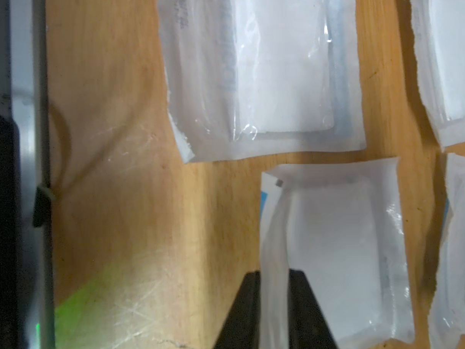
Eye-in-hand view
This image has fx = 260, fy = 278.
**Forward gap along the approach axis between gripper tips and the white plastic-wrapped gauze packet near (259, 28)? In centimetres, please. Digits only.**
8.4

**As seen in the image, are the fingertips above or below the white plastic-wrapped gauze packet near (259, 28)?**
below

